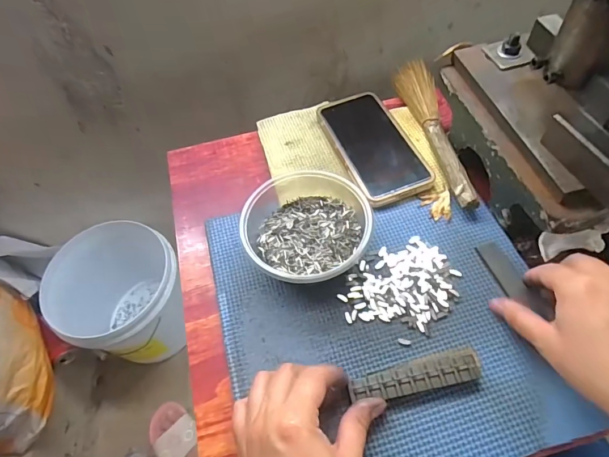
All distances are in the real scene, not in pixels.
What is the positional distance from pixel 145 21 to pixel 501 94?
19.17 inches

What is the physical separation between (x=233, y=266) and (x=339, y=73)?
1.340 ft

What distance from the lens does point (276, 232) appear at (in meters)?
0.384

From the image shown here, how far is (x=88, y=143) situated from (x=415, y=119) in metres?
0.589

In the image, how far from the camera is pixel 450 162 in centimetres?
41.4

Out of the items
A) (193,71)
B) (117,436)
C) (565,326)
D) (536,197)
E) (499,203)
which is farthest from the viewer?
(117,436)

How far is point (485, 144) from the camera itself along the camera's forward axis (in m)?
0.376

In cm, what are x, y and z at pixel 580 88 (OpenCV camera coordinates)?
(21.6, -10.9, 31.7)

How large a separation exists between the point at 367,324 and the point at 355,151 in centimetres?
19.2

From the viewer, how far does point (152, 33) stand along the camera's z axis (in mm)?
588

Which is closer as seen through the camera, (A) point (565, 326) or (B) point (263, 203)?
(A) point (565, 326)

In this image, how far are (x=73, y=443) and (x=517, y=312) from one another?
3.314ft

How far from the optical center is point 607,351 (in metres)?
0.250

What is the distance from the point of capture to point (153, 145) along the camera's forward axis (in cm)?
74.6

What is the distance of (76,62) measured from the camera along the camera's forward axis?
1.959 feet

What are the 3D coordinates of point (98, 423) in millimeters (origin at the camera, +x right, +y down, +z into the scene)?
(-482, 458, 952)

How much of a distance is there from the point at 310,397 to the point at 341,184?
0.190 m

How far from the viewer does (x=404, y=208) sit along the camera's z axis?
40.7cm

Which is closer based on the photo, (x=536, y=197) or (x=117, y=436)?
(x=536, y=197)

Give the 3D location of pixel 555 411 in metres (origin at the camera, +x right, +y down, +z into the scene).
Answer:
(0.184, 0.134, 0.296)

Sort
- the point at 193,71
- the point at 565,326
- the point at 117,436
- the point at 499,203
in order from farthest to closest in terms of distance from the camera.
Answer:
the point at 117,436 → the point at 193,71 → the point at 499,203 → the point at 565,326

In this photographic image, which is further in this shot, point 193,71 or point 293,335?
point 193,71

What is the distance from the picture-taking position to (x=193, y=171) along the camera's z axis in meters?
0.476
